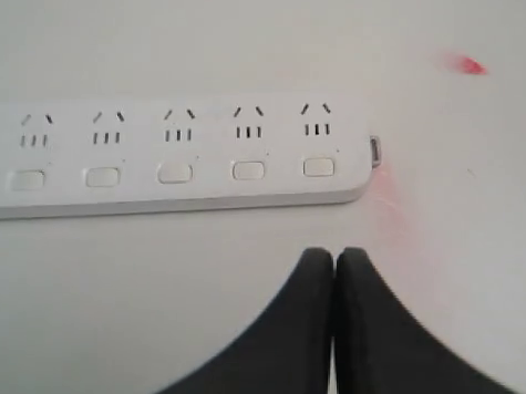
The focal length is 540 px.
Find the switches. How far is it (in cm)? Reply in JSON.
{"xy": [174, 173], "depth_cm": 32.4}
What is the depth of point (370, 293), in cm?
9.4
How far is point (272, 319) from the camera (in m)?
0.085
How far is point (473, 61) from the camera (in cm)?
38.2
